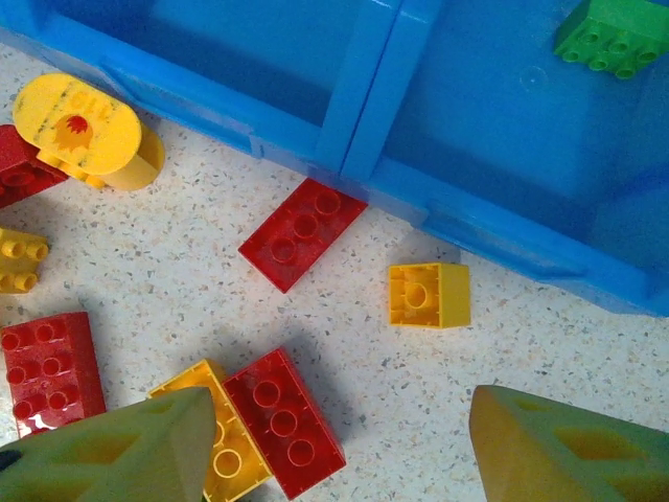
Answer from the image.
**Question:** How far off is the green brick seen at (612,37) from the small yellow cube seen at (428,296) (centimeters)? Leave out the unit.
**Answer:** 17.0

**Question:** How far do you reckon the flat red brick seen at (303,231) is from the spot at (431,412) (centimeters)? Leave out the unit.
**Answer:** 11.8

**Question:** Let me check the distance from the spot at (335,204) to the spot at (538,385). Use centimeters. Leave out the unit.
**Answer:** 14.8

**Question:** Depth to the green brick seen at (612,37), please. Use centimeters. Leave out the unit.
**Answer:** 21.4

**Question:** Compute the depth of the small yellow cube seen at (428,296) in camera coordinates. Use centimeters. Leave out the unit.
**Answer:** 20.1

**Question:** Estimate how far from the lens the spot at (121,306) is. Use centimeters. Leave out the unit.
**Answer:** 21.7

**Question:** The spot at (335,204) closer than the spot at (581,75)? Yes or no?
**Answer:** yes

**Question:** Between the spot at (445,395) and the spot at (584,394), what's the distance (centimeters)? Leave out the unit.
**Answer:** 7.8

